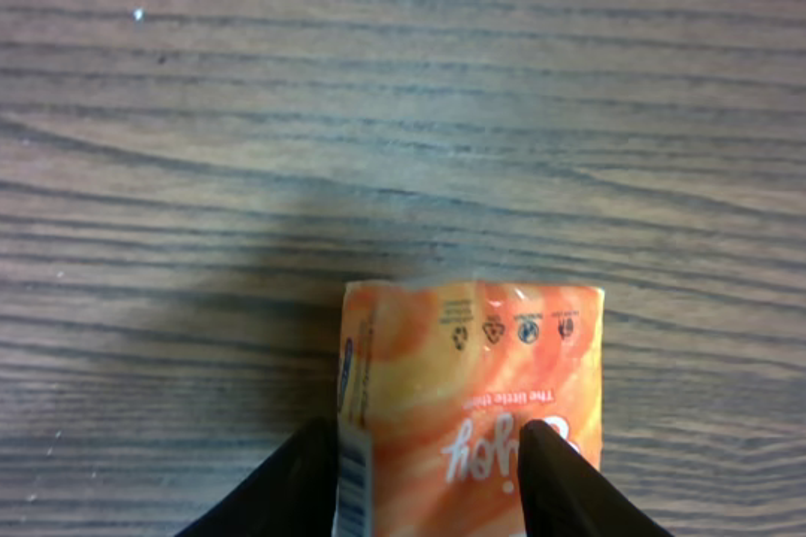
### What's the distance from the claw tips to the snack bag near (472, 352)?
The gap between the jaw tips and the snack bag is about 22 mm.

